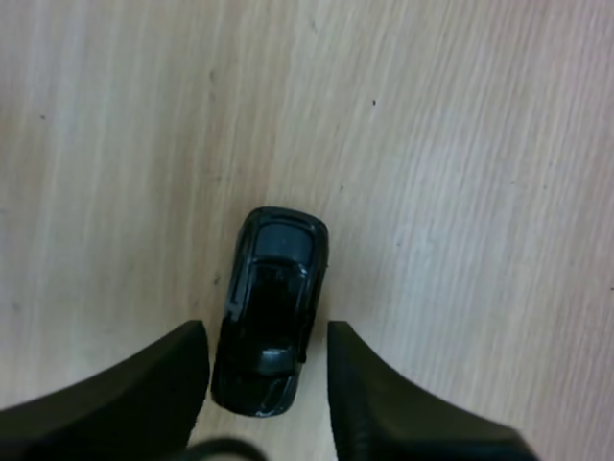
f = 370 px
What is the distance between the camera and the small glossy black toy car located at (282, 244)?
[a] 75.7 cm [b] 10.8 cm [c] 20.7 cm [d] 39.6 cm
[b] 10.8 cm
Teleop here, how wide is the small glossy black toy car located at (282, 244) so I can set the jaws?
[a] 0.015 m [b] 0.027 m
[b] 0.027 m
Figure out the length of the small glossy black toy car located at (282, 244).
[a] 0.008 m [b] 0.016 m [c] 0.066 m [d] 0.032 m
[c] 0.066 m
